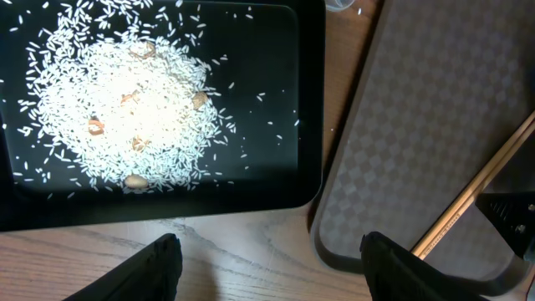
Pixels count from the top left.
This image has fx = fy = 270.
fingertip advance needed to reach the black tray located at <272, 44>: 8 inches
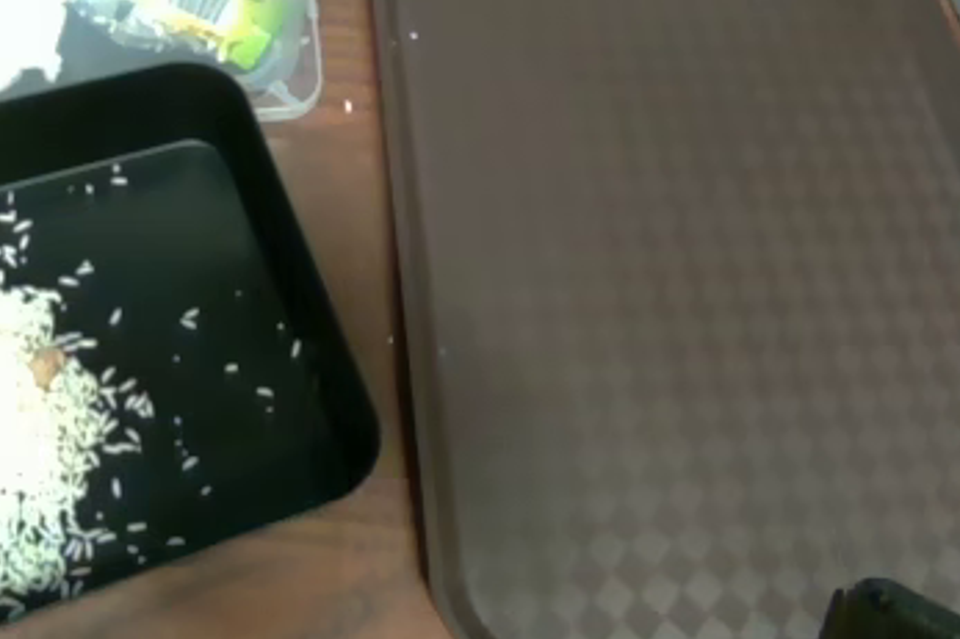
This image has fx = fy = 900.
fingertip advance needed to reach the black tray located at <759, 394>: 10 inches
